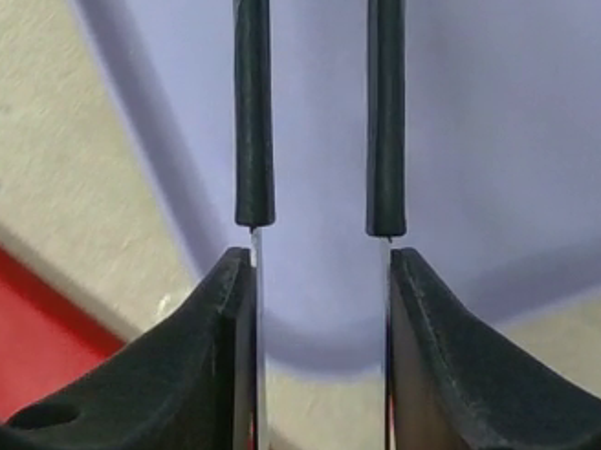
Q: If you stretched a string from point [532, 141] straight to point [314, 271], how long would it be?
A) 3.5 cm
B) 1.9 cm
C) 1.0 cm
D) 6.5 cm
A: D) 6.5 cm
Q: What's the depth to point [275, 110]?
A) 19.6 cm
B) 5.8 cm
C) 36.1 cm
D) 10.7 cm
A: A) 19.6 cm
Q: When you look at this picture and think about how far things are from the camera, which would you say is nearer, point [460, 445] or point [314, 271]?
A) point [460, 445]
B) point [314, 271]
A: A) point [460, 445]
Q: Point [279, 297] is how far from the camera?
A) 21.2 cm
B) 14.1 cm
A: A) 21.2 cm
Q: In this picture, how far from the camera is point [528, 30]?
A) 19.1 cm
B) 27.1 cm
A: A) 19.1 cm
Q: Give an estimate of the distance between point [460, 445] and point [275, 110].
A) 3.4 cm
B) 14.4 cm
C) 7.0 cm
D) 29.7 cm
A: B) 14.4 cm
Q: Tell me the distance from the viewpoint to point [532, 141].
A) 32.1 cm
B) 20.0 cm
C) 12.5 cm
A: B) 20.0 cm
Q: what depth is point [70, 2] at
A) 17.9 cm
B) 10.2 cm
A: A) 17.9 cm
